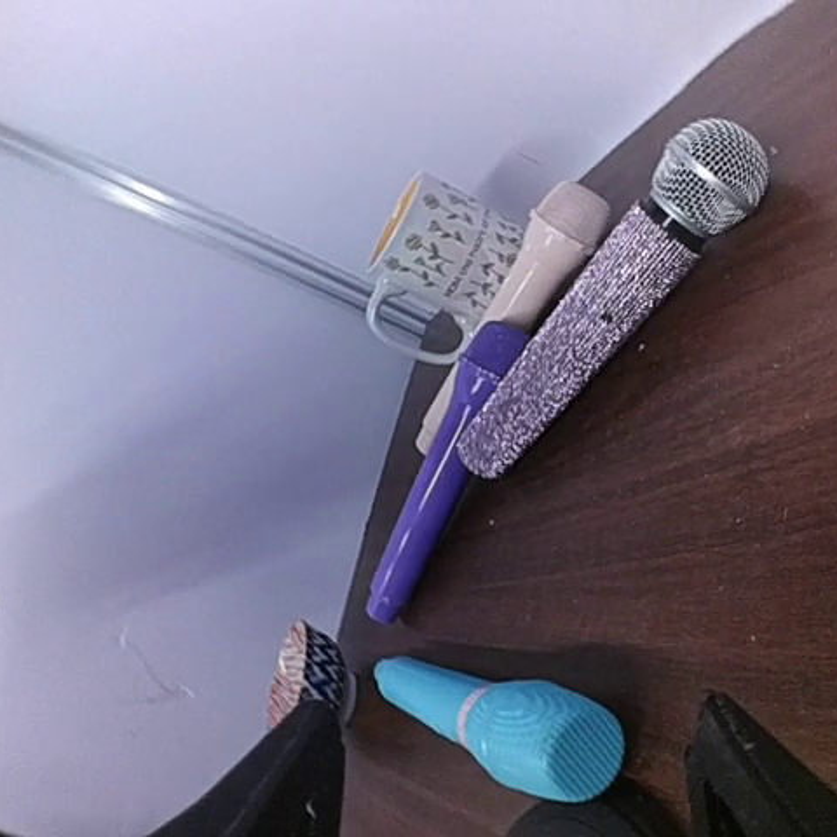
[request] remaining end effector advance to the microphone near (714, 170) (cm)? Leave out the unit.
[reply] 20.5
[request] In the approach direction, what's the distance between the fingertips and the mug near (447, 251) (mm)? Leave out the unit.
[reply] 347
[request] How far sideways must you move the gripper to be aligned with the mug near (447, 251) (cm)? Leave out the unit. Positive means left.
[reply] 4.2
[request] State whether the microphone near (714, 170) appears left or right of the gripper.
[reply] right
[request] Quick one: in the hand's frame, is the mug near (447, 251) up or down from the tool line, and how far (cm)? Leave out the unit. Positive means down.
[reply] -3.1
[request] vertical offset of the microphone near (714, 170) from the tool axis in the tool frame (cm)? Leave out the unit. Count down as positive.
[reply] -9.2
